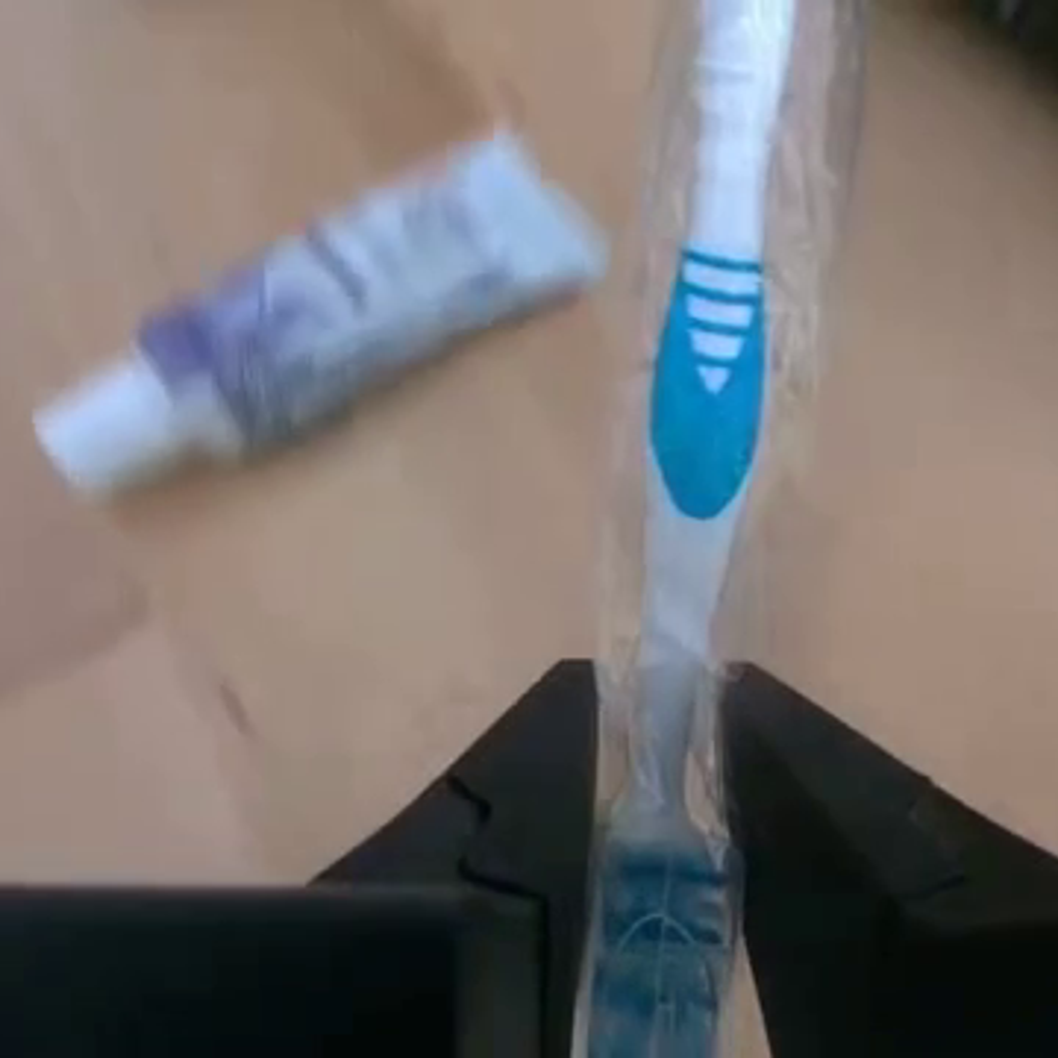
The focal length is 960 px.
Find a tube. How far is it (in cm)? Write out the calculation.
Position in the image: (465, 245)
Edges: (53, 462), (562, 193)
Apparent span = √((562 − 53)² + (462 − 193)²) = 576 px
True span ≈ 10.1 cm
Distance = focal length × true span ÷ apparent span = 960 × 10.1 ÷ 576 = 16.8 cm
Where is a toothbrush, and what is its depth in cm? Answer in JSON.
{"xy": [662, 927], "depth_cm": 10.3}
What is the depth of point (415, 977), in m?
0.037
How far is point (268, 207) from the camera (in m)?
0.182
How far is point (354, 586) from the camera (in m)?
0.161
